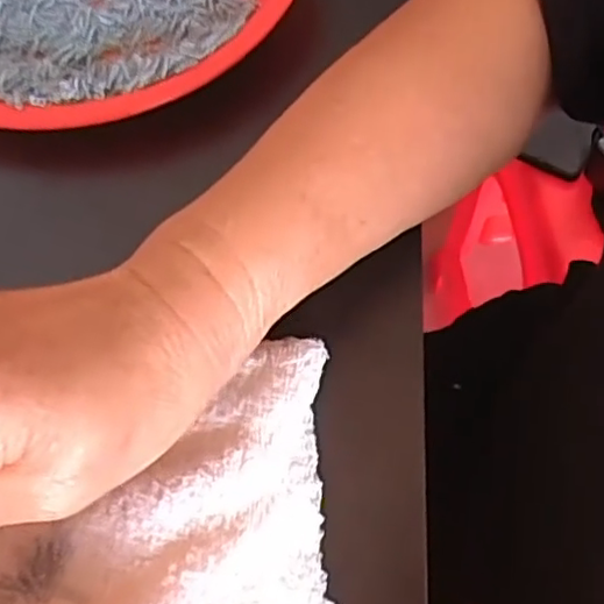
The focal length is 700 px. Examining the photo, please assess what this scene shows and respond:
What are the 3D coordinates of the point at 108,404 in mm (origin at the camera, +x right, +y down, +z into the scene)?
(-48, 25, 201)

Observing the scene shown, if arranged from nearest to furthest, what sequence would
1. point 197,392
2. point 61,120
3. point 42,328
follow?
point 42,328 → point 197,392 → point 61,120

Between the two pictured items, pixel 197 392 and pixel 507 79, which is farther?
pixel 507 79

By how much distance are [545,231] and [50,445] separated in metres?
0.545

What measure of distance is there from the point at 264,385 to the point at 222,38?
0.181 meters

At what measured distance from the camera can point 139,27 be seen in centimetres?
37.8

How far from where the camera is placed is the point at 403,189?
27.0 centimetres

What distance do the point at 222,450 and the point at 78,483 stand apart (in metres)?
0.066

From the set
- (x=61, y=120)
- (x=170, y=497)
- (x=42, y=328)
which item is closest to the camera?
(x=42, y=328)

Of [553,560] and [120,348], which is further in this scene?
[553,560]

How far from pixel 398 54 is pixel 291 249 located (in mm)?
106

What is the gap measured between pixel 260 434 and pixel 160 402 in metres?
0.051

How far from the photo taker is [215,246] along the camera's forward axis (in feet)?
0.776

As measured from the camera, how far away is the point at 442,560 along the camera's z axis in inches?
19.64

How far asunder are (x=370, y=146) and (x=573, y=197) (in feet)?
1.435

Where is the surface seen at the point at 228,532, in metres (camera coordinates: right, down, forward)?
(-0.021, 0.073, 0.247)

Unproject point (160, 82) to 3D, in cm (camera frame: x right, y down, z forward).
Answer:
(-6.6, -10.7, 34.3)

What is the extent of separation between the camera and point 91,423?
19.8cm

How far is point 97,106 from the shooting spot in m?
0.345

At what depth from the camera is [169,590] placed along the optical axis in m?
0.244

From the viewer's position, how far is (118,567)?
256 mm

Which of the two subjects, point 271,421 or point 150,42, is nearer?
point 271,421

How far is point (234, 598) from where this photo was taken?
0.790ft
